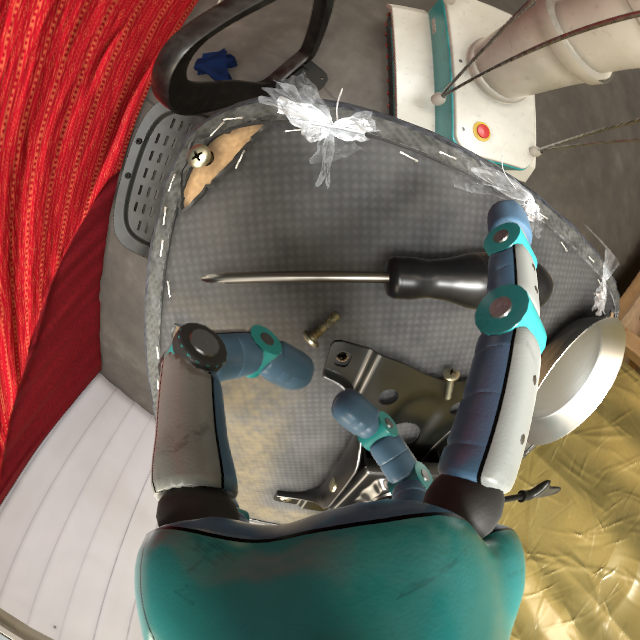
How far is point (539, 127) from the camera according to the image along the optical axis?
59.4 centimetres

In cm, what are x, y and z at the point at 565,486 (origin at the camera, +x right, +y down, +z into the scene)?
(66.8, 45.3, 45.7)

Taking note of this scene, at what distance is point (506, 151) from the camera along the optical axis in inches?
18.14

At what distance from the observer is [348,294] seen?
166 mm

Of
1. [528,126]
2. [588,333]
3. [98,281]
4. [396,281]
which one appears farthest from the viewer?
[98,281]

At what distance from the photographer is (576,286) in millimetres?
164

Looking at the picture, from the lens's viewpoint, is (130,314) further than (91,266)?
Yes

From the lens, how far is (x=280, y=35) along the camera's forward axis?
1.645 ft

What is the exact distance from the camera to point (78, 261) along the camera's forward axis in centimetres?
63.3

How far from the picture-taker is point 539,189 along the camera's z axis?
0.698 meters

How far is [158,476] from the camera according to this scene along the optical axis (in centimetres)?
3.9

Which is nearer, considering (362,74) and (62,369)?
(362,74)

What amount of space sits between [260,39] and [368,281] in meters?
0.886

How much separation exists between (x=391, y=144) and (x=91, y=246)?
3.144 ft

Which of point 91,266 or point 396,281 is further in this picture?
point 91,266

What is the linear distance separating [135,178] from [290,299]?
33.10 inches

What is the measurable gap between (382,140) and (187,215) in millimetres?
116

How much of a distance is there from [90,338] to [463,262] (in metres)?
1.213

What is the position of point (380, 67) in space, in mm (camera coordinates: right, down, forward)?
(172, -717, 556)

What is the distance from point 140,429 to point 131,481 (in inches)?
10.17

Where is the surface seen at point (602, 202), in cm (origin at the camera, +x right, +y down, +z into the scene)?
(121.0, -50.3, 68.5)

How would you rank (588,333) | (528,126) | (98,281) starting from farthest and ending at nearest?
1. (98,281)
2. (528,126)
3. (588,333)

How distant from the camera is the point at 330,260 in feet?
0.513
